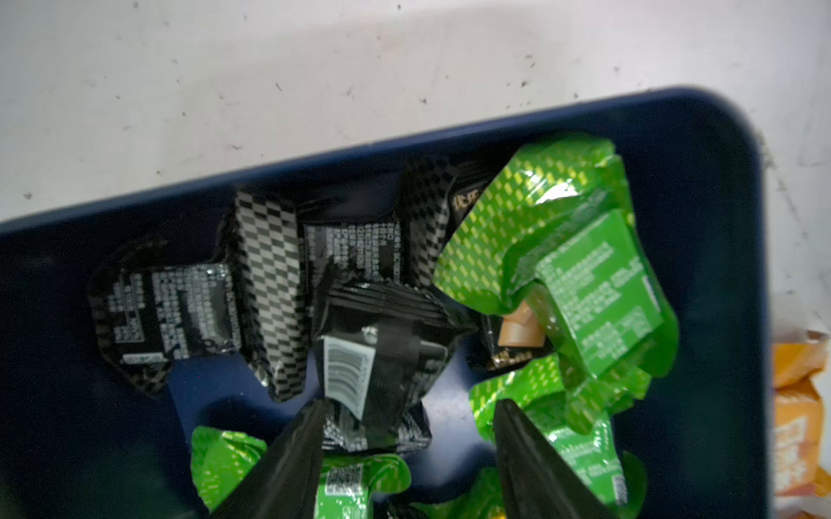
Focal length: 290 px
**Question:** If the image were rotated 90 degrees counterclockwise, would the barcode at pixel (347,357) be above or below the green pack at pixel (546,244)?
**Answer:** Below.

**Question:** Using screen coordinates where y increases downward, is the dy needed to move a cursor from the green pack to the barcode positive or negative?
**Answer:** Positive.

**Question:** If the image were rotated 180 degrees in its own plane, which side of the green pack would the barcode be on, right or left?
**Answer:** Right.

